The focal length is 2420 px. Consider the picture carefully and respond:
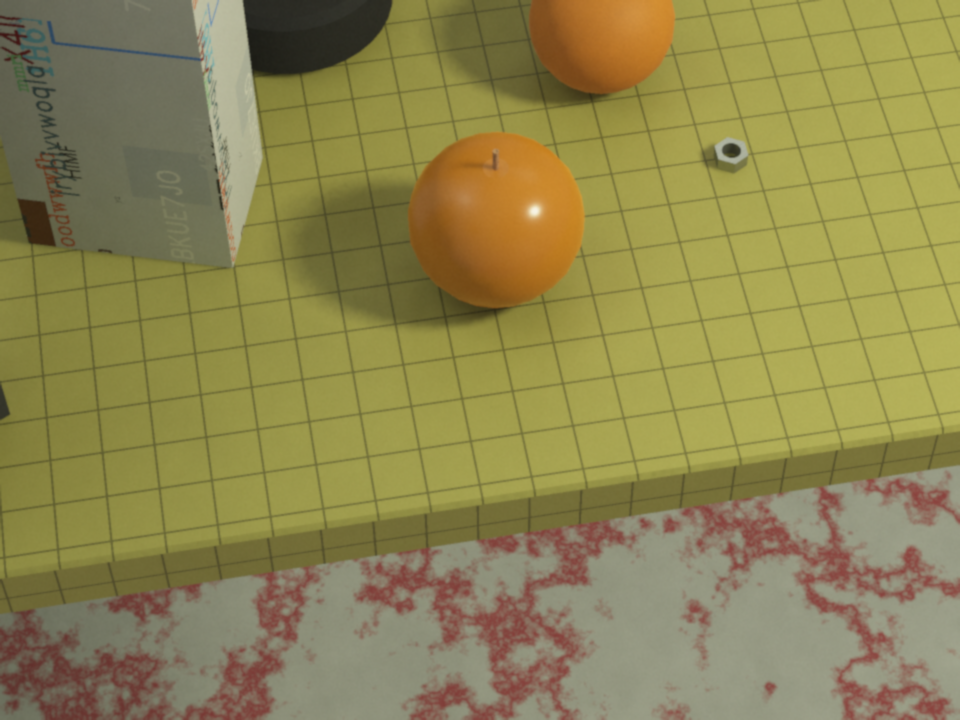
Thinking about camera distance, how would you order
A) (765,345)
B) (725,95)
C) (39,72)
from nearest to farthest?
1. (39,72)
2. (765,345)
3. (725,95)

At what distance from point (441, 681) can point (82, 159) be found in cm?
95.0

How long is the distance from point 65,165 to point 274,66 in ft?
0.420

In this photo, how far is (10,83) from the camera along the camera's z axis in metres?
0.914

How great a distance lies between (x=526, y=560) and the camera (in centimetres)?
189.0

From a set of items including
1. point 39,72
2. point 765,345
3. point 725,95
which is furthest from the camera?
point 725,95

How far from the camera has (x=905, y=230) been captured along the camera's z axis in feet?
3.277

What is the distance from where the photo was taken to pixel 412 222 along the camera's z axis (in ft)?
3.120

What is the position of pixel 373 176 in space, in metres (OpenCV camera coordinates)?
(-0.045, -0.077, 1.018)

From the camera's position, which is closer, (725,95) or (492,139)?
(492,139)

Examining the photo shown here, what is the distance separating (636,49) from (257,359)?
0.205m

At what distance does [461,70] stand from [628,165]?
89 mm

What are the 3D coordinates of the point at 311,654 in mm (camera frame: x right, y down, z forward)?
(-129, 225, 1845)

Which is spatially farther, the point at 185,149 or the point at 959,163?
the point at 959,163

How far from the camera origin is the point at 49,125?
3.057 feet

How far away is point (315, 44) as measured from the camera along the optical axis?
1.033 m

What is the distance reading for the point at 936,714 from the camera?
1.811 meters

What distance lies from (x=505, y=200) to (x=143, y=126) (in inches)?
5.56

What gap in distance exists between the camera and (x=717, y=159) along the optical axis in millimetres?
1015

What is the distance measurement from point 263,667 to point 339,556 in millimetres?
919

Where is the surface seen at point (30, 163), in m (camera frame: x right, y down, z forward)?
(-0.177, -0.078, 0.953)

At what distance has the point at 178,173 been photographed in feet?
3.096
